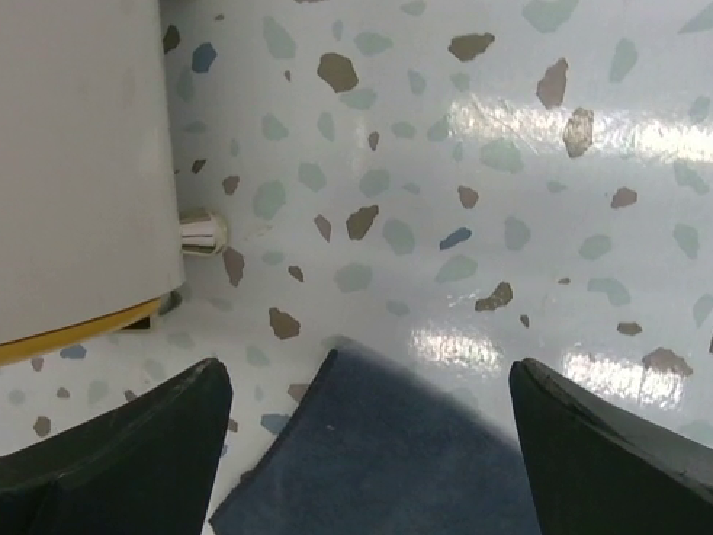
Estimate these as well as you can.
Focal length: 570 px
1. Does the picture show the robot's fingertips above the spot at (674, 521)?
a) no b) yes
b
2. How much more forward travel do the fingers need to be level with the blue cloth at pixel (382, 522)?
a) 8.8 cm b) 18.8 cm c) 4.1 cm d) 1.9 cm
d
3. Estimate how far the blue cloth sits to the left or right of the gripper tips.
right: 0.6 cm
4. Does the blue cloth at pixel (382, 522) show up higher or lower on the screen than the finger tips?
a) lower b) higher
a
